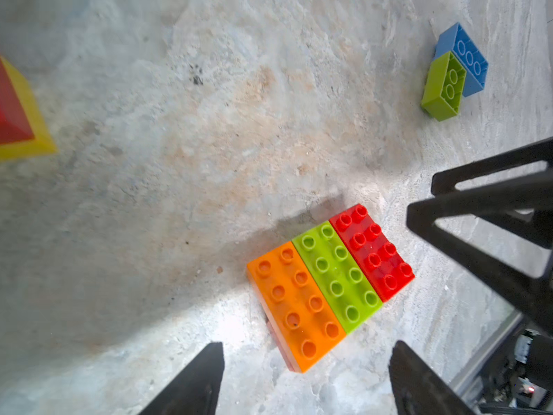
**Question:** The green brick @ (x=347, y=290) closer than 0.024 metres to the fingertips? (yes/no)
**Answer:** No

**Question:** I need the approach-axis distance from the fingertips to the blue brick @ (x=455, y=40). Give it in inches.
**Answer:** 9 inches

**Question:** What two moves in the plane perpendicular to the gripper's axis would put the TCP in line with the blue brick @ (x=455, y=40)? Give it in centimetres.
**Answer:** Right by 15 centimetres, then up by 13 centimetres

